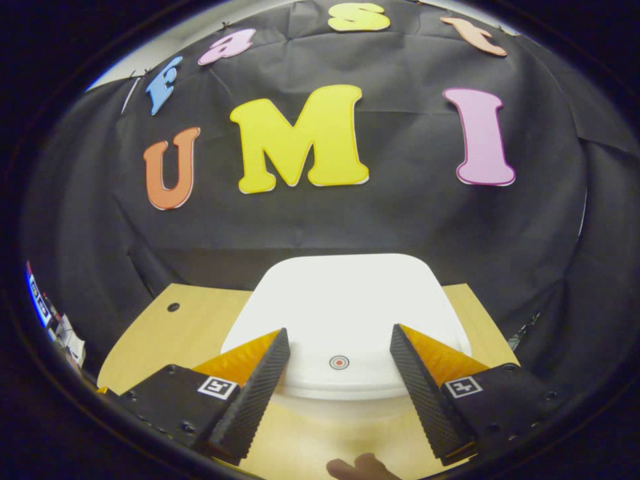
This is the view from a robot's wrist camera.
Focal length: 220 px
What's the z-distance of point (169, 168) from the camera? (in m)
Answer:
0.552 meters
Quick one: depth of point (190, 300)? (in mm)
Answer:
656 millimeters
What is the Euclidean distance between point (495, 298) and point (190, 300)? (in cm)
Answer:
108.9 centimeters
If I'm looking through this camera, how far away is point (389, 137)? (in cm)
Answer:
42.9 centimeters
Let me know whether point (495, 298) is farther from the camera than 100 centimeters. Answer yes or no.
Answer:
no
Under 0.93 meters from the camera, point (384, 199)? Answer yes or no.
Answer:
yes
